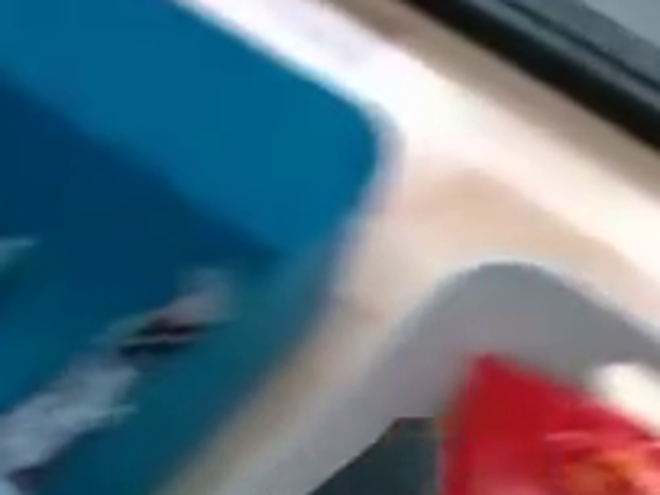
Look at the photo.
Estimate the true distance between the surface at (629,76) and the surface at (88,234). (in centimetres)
Just about 19.8 cm.
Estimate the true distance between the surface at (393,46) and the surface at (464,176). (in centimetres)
Just about 6.8 cm.
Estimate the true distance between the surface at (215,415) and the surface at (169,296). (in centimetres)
Just about 5.5 cm.
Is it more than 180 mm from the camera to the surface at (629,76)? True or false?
True
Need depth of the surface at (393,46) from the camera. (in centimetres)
40.6 cm.
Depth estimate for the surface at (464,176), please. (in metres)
That's 0.368 m.
